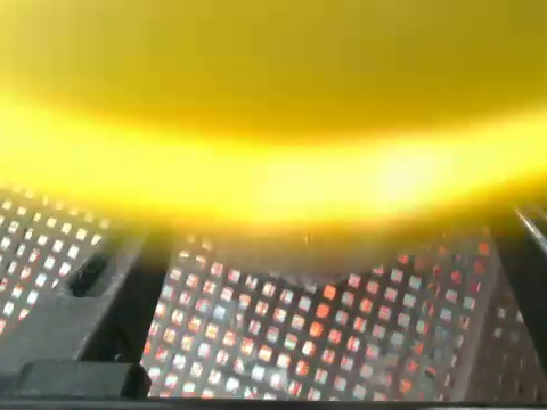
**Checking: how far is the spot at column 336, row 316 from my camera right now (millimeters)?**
Depth: 214 millimeters.

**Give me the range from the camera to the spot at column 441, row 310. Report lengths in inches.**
8.0 inches, roughly.

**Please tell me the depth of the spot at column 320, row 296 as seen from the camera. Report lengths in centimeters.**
Roughly 21.7 centimeters.

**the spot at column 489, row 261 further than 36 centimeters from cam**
no

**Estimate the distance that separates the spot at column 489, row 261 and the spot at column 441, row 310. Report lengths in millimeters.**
About 39 millimeters, straight-line.

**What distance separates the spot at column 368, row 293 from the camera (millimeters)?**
About 213 millimeters from the camera.

